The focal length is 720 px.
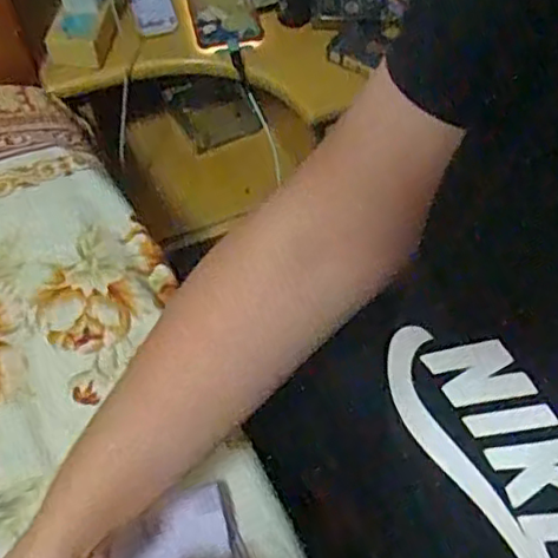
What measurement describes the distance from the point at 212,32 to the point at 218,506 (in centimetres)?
55.8

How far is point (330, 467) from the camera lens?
0.57 meters

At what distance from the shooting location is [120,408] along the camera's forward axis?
406 millimetres

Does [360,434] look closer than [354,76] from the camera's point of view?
Yes

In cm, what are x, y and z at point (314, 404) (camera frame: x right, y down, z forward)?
(2.8, 9.8, 57.2)

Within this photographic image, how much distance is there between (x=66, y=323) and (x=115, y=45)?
39.8 centimetres

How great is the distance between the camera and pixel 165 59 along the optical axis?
33.59 inches

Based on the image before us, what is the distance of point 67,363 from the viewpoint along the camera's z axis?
597mm

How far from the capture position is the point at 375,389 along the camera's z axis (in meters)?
0.58

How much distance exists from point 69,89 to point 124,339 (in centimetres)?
35.6

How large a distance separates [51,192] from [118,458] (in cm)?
36.2

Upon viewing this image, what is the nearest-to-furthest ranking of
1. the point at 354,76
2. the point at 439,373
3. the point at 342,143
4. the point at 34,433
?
the point at 439,373
the point at 342,143
the point at 34,433
the point at 354,76

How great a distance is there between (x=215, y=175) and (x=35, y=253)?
387 mm

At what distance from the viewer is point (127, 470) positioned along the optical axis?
0.39m

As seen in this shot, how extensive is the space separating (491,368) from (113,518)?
0.23 metres

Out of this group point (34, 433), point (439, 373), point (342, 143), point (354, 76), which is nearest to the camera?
point (439, 373)

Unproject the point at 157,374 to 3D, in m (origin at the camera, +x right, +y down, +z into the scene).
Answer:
(-0.065, 0.052, 0.401)

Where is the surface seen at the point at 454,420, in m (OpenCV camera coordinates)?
(0.070, 0.057, 0.287)

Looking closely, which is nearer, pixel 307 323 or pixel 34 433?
pixel 307 323

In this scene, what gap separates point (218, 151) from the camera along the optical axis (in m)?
1.00

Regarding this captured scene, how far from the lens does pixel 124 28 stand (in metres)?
0.87

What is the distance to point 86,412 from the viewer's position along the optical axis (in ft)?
1.92

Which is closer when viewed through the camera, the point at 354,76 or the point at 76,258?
the point at 76,258
